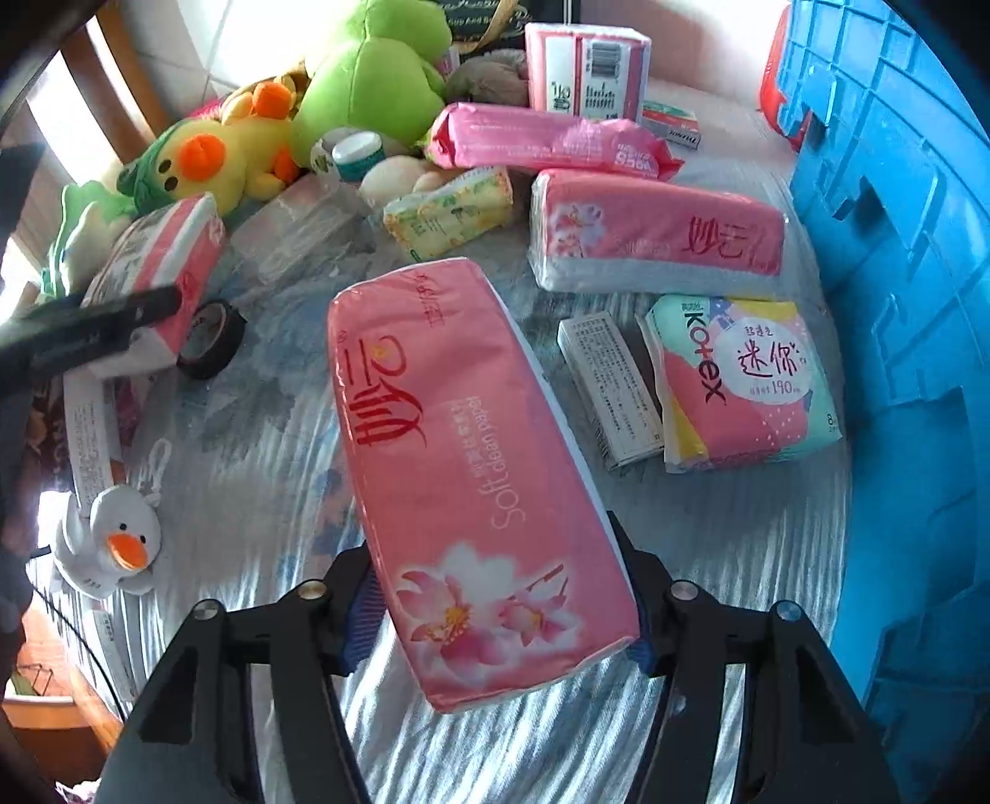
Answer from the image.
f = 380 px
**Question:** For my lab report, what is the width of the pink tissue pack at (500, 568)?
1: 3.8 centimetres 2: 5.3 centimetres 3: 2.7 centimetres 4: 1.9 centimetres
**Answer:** 2

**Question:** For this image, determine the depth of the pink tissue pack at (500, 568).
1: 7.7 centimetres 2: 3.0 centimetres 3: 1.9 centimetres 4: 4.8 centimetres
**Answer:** 1

